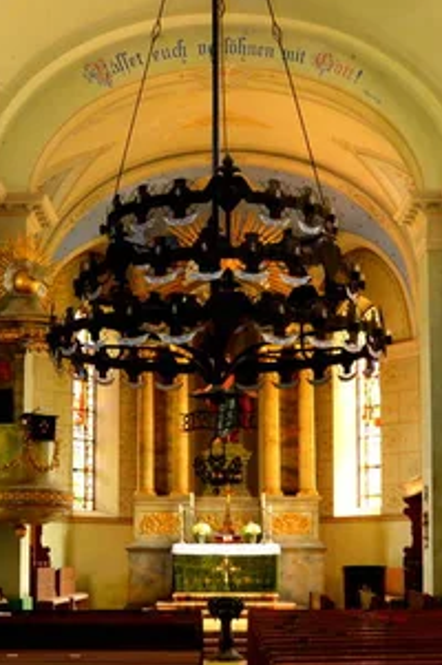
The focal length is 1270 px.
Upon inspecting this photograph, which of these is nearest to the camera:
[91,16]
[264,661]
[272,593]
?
[264,661]

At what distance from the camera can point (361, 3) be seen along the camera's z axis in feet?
50.1

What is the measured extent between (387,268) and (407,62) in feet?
27.3

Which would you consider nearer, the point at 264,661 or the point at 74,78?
the point at 264,661

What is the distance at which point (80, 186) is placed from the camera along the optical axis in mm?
19284

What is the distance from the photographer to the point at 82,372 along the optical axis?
11.2m

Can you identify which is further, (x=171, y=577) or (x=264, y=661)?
(x=171, y=577)

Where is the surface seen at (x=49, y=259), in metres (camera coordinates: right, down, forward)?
(-2.47, -1.05, 18.37)

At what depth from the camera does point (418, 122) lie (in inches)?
643

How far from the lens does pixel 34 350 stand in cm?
1515

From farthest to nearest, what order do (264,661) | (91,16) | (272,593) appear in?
(272,593) > (91,16) > (264,661)

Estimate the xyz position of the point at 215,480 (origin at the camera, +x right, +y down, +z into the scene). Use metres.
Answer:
(-0.08, 2.23, 19.03)

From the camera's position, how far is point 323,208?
963cm

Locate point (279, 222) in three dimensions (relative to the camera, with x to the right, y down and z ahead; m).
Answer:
(0.42, -0.78, 9.06)

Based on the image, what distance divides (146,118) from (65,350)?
857 centimetres

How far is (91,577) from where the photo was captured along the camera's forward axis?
79.9ft

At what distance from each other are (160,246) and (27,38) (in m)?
6.65

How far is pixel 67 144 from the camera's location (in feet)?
58.2

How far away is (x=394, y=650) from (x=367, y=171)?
39.4ft

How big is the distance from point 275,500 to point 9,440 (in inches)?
423

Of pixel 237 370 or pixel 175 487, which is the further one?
pixel 175 487

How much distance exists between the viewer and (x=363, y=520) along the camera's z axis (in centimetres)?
2479

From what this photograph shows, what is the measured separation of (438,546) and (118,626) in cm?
501
